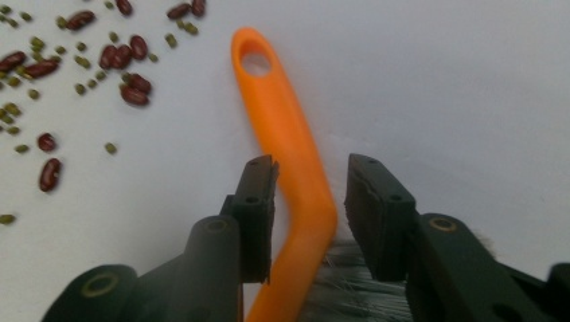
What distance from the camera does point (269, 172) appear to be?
0.089 meters

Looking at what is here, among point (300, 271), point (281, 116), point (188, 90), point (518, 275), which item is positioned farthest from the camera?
point (188, 90)

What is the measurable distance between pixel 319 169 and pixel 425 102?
0.078 metres

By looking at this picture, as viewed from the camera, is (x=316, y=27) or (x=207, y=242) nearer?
(x=207, y=242)

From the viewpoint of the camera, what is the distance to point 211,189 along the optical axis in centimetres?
13.5

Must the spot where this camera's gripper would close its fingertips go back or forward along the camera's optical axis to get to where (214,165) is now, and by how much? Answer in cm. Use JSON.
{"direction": "forward", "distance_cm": 2.6}

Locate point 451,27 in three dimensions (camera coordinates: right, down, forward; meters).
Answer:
(0.095, -0.076, 0.165)

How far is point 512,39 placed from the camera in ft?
0.527

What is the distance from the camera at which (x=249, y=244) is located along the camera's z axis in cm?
7.3

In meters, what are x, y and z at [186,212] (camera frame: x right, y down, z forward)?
(-0.044, 0.024, 0.131)

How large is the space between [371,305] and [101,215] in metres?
0.120

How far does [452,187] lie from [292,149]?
7.7 cm

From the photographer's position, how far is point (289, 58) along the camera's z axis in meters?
0.161

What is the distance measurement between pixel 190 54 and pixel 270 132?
8.0 centimetres

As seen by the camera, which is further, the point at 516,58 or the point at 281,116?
the point at 516,58

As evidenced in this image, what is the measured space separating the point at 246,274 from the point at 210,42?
5.41 inches

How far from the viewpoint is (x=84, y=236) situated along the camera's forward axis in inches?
5.06

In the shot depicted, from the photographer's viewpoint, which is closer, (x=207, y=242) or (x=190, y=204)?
(x=207, y=242)

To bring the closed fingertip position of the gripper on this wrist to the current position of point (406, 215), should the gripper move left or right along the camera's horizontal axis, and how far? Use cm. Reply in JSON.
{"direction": "right", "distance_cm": 2.1}

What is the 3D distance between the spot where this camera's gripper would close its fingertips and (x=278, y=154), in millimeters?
14

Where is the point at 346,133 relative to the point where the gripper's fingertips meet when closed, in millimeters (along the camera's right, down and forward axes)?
(21, -20, 31)

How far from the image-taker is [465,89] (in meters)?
0.150

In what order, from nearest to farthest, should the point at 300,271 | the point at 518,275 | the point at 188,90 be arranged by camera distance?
the point at 518,275, the point at 300,271, the point at 188,90

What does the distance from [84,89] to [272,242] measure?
0.130m

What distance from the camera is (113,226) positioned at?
0.130 metres

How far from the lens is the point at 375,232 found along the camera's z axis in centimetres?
7.4

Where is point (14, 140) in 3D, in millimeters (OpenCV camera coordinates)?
(-137, -10, 147)
